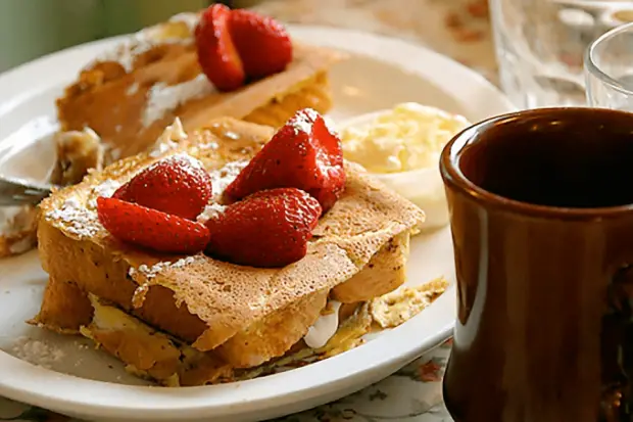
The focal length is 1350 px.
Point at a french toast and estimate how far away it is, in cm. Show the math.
Pixel: (214, 284)
Opposite edges: (43, 266), (404, 256)
Span in the image = √((404 − 43)² + (266 − 256)²) = 361 px
True span ≈ 11.3 cm
Depth = focal length × true span ÷ span in the image = 1350 × 11.3 ÷ 361 = 42.3 cm
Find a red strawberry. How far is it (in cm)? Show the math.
Pixel: (296, 161)
Opposite edges: (225, 191), (340, 148)
Span in the image = √((340 − 225)² + (191 − 148)²) = 123 px
True span ≈ 4.0 cm
Depth = focal length × true span ÷ span in the image = 1350 × 4.0 ÷ 123 = 43.9 cm
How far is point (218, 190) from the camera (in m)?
0.450
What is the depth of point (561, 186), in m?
0.364
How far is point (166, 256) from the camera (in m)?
0.416
